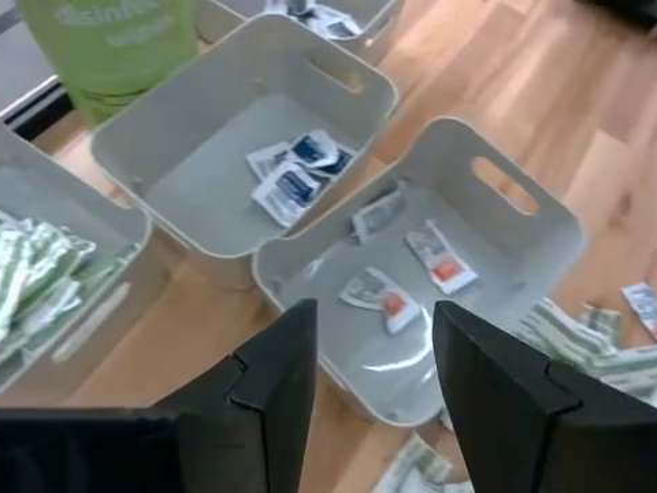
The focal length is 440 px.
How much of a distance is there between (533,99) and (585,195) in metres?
0.12

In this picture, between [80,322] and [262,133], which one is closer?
[80,322]

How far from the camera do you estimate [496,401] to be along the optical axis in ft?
0.24

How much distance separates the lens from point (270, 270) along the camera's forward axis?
0.29 m

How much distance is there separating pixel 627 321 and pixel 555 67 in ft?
0.94

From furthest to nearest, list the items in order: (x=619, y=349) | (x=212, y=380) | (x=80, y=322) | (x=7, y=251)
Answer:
(x=619, y=349), (x=7, y=251), (x=80, y=322), (x=212, y=380)

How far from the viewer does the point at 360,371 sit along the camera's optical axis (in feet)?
1.03

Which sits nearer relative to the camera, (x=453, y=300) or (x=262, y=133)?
(x=453, y=300)

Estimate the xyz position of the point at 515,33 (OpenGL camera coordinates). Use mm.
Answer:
(213, 242, -499)

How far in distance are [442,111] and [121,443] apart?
0.45m

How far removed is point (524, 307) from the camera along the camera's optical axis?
10.67 inches

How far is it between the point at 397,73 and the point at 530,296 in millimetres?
275

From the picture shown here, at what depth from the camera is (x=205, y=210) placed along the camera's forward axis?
36.1 centimetres

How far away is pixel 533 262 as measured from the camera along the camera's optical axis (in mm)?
336

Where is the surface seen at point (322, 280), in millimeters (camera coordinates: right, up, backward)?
(-5, -26, -342)

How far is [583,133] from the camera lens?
1.447 feet

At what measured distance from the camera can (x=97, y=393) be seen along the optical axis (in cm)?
29.6
